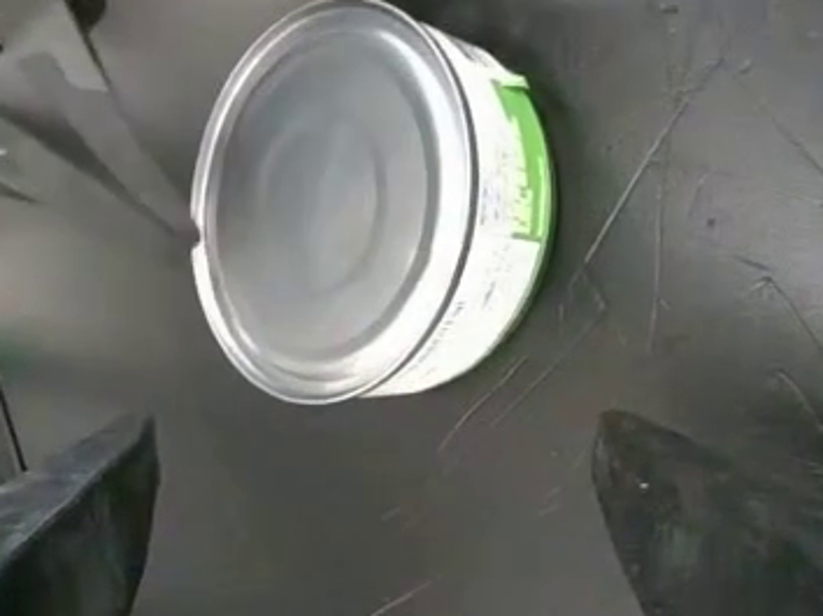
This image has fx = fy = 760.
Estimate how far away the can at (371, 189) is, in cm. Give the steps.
Physical size ≈ 7.6 cm
Endpoints: (371, 1), (371, 396)
Size in the image = 396 - 1 = 395 px
Depth = focal length * physical size / size in the image = 760 * 7.6 / 395 = 14.6 cm
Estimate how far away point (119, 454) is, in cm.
8.8
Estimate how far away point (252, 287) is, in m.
0.167
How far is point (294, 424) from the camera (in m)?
0.219
